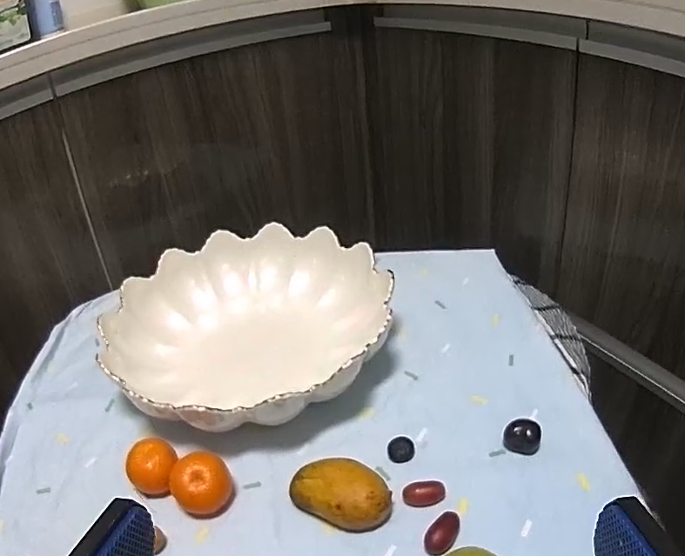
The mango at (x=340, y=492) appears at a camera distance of 34.0 centimetres.
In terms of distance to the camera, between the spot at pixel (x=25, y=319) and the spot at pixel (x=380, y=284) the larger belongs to the spot at pixel (x=25, y=319).
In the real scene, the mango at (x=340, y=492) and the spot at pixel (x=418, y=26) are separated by 57.6 centimetres, point to point.
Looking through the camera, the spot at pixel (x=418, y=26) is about 64.7 centimetres away.
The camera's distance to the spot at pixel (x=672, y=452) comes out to 51.6 centimetres.
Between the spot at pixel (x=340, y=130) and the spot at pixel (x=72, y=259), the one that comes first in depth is the spot at pixel (x=72, y=259).
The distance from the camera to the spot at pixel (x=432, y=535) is 32.1 centimetres.
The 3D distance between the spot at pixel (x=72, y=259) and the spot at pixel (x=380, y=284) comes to 42.8 centimetres.
